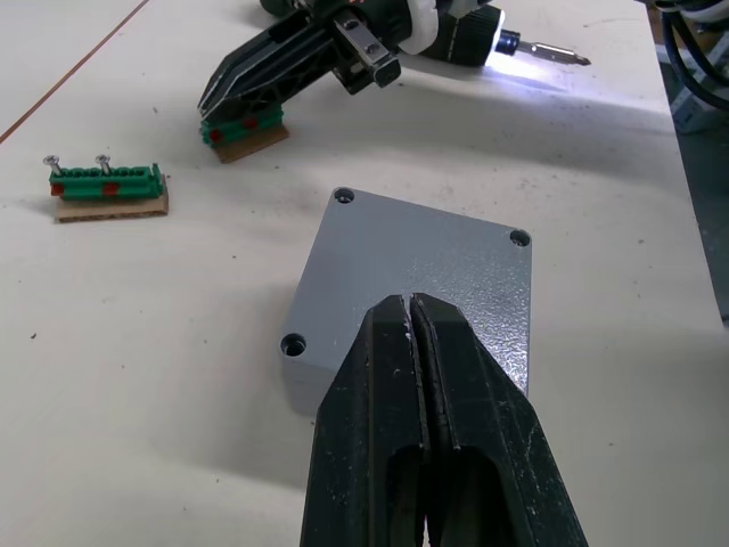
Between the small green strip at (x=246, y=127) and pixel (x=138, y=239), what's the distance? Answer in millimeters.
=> 80
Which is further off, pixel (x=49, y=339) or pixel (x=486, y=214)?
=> pixel (x=486, y=214)
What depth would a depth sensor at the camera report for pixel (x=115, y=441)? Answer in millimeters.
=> 159
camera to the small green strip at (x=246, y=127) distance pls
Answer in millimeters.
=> 235
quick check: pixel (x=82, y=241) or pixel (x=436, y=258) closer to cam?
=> pixel (x=436, y=258)
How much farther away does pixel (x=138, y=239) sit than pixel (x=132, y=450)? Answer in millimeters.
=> 52
